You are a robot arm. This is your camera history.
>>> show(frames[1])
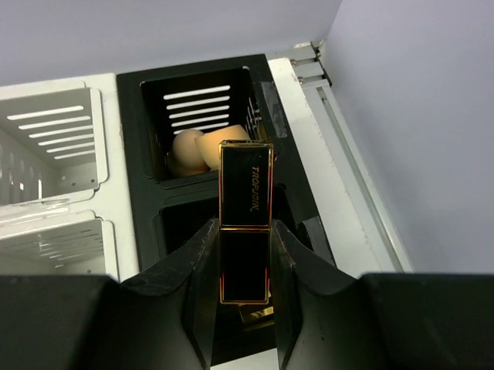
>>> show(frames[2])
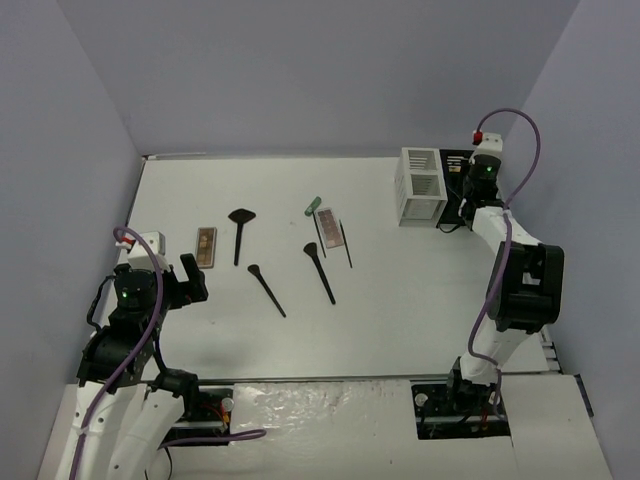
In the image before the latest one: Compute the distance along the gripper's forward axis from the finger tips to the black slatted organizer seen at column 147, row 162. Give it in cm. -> 4.8
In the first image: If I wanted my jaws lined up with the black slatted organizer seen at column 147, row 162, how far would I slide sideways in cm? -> left: 5.9
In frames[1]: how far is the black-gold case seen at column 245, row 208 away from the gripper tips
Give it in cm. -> 2.1
